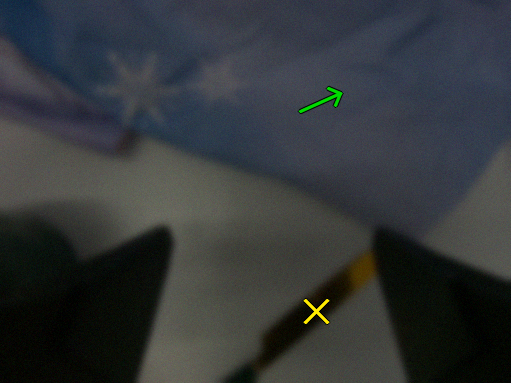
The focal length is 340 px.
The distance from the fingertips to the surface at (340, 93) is 4.8 in.
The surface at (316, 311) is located 3.3 in from the end effector's fingertips.
